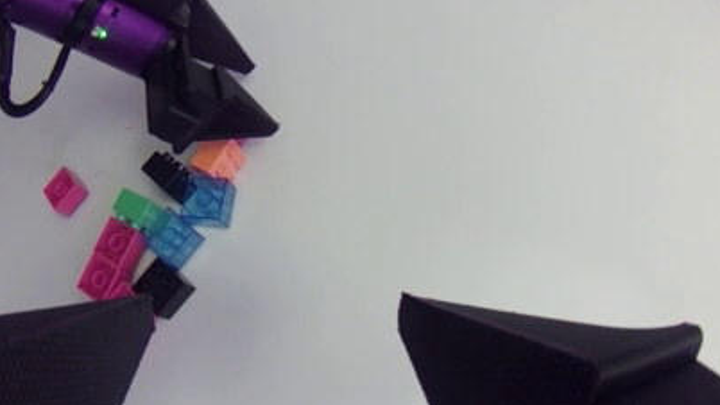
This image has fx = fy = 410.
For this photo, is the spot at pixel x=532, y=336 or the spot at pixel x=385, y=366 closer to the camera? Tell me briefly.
Closer: the spot at pixel x=532, y=336

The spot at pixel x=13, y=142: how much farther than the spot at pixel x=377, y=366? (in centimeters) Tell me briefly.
9.9 cm behind.

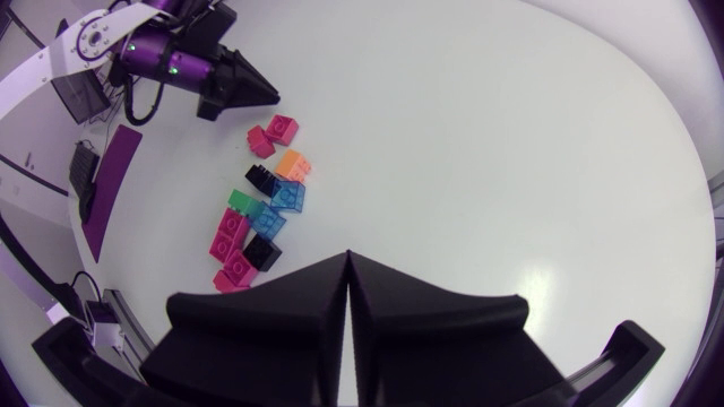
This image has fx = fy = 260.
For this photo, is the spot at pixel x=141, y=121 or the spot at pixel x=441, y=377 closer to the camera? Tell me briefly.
Closer: the spot at pixel x=441, y=377

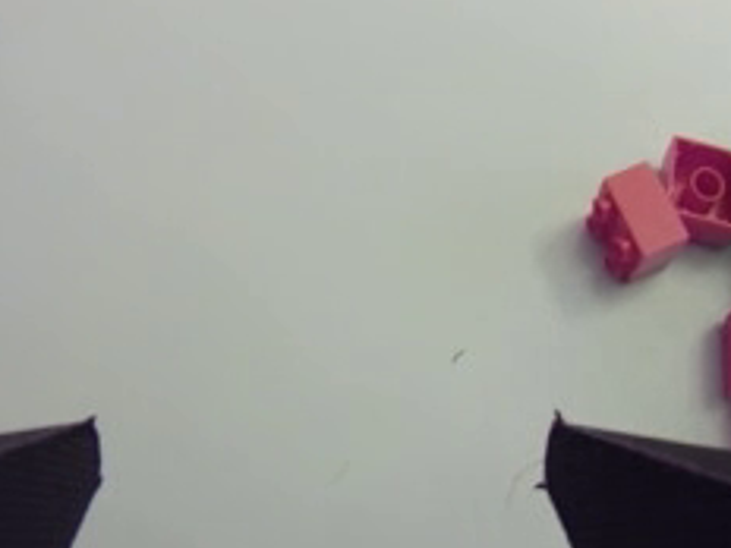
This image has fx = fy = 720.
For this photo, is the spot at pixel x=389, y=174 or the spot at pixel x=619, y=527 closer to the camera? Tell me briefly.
Closer: the spot at pixel x=619, y=527

